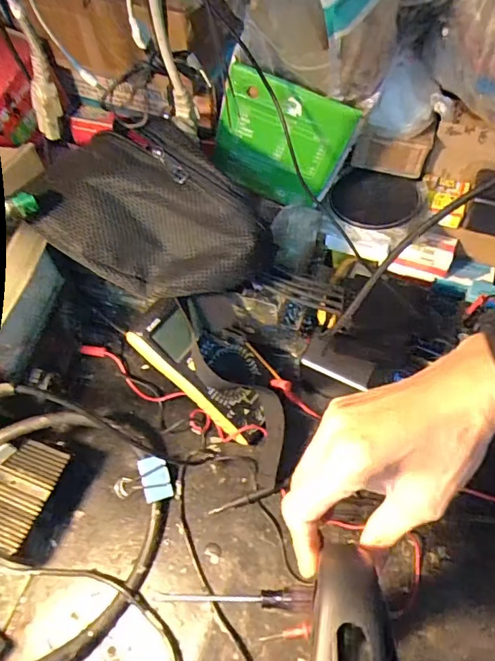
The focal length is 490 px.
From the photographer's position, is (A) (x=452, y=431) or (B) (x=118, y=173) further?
(B) (x=118, y=173)

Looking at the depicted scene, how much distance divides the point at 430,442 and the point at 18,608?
40.6 cm

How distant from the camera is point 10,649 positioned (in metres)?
0.433

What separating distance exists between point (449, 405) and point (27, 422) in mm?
365

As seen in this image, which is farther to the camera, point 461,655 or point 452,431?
point 461,655

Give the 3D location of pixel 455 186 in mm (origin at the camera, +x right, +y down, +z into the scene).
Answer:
(244, -169, 577)

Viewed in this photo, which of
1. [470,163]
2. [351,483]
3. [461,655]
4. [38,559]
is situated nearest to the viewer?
[351,483]

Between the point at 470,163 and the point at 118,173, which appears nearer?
the point at 118,173

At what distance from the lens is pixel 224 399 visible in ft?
1.621

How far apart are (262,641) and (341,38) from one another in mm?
486

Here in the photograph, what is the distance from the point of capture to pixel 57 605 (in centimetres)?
45.2

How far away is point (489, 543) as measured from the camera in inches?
17.66

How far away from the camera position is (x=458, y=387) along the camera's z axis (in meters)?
0.287

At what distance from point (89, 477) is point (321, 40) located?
1.524 feet

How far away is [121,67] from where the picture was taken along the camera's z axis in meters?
0.536

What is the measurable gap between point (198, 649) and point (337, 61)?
0.500m

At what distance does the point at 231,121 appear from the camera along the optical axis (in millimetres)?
477

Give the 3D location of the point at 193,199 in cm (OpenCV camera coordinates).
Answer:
(-4.6, -11.2, 41.9)

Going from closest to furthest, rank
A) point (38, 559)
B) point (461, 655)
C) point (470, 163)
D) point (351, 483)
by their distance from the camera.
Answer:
point (351, 483), point (461, 655), point (38, 559), point (470, 163)

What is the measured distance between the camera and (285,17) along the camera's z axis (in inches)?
14.73

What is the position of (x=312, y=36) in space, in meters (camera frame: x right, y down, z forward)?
(0.053, -0.238, 0.400)

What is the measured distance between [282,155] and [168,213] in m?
0.141

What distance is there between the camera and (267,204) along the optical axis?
0.554 metres
